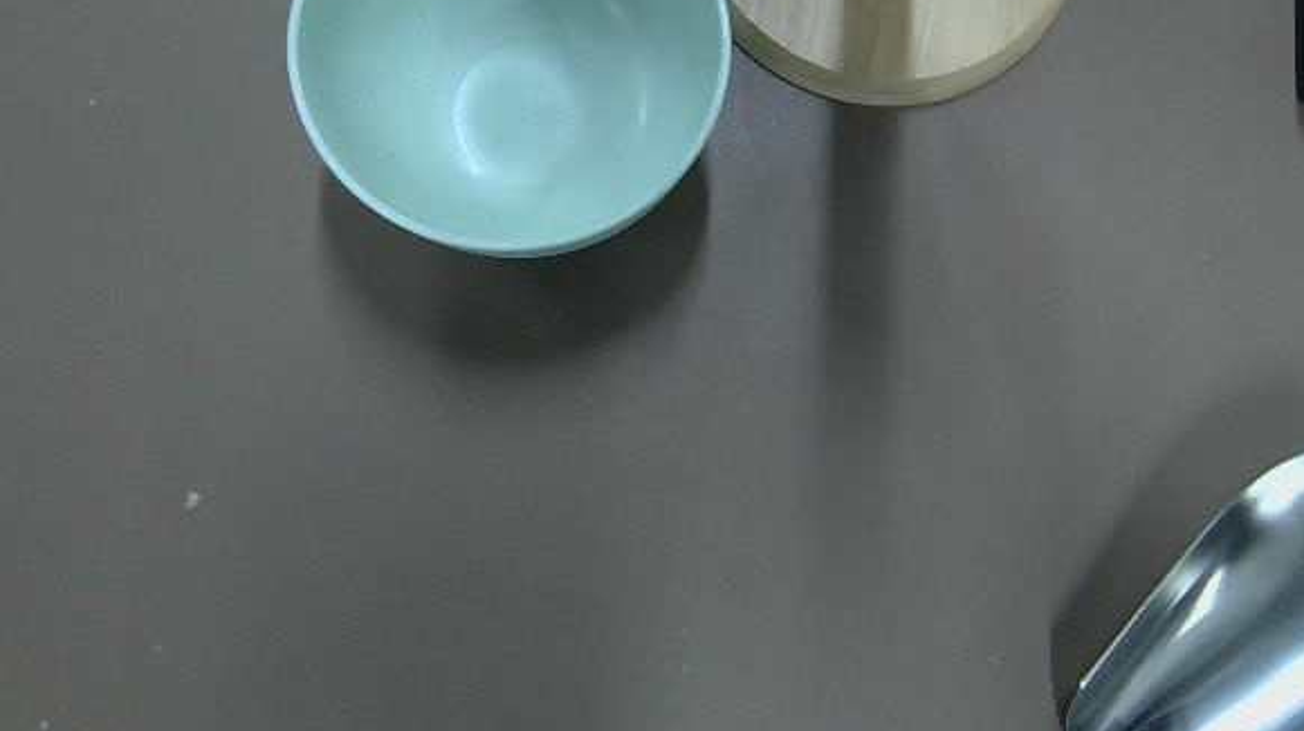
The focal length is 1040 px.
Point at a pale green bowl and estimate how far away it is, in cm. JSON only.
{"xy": [510, 48], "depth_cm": 36.5}
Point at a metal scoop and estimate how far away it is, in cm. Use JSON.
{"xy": [1269, 680], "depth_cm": 33.5}
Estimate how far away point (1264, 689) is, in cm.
33.5
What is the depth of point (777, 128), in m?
0.377
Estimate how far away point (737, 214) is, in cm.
37.1
